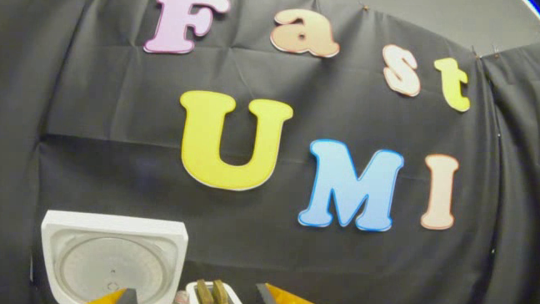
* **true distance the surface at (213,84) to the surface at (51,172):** 71.3 cm
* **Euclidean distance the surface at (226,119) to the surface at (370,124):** 51.0 cm
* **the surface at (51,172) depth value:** 73.3 cm
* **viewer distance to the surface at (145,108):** 83.1 cm
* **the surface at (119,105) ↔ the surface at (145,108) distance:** 10.3 cm
